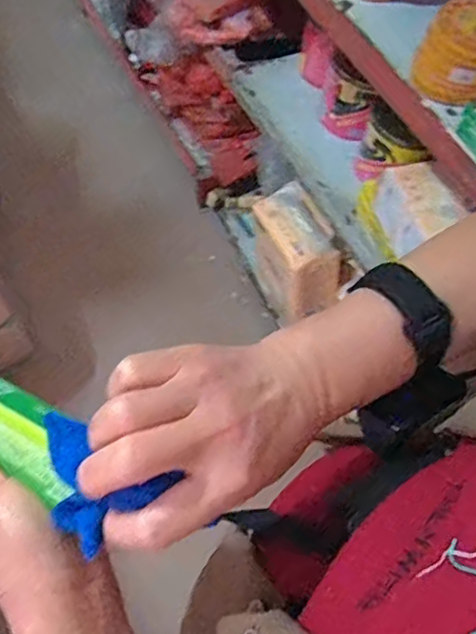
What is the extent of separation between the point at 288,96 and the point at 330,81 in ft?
0.46

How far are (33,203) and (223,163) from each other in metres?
0.55

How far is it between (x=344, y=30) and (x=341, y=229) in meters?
0.37

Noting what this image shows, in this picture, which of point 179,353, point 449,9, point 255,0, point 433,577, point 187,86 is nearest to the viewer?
point 433,577

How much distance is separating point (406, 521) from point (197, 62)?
1357 millimetres

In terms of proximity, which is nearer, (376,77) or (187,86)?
(376,77)

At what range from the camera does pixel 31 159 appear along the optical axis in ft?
5.95

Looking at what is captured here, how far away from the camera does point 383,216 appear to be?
103.8 centimetres

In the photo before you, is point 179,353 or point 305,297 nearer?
point 179,353

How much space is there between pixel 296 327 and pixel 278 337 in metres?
0.01

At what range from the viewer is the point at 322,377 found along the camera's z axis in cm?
33.8

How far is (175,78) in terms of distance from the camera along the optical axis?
153.1 centimetres

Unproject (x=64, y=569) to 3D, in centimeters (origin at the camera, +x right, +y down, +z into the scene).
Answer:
(-8.7, 12.6, 31.9)

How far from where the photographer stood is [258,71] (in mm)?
1318

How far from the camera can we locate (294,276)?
4.263ft

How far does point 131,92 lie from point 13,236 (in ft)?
2.03

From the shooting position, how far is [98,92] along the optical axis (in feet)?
6.24

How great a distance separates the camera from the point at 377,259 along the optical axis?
112.4cm

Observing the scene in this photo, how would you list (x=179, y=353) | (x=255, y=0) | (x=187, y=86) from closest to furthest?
(x=179, y=353), (x=255, y=0), (x=187, y=86)

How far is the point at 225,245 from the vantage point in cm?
161.1

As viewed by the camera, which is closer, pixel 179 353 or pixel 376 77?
pixel 179 353

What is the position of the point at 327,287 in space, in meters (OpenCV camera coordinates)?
(0.190, -0.064, 1.330)

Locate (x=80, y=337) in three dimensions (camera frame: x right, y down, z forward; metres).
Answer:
(-0.370, 0.046, 1.480)
